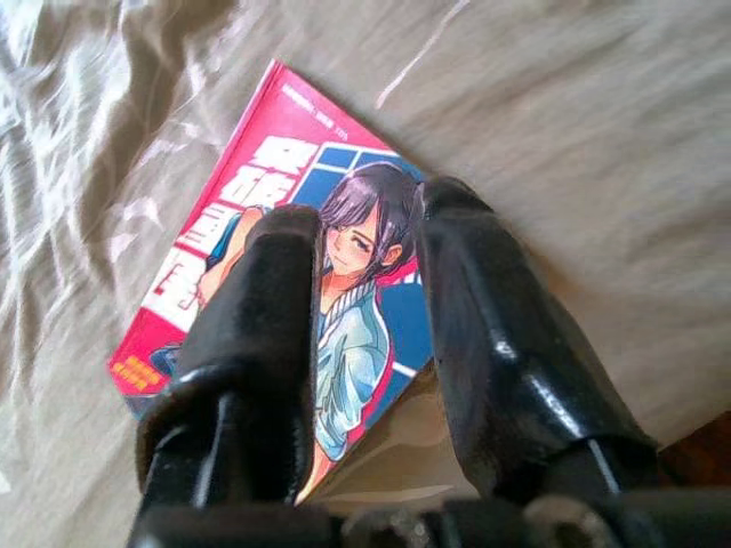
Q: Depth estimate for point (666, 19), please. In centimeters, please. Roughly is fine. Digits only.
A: 14
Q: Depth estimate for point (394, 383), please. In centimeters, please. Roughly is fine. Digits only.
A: 18
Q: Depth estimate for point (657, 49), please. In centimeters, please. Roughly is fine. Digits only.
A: 14
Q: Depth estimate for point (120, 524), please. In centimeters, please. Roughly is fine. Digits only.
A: 27
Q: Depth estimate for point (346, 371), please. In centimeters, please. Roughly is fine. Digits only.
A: 18
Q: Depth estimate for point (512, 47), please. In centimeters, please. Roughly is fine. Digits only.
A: 16
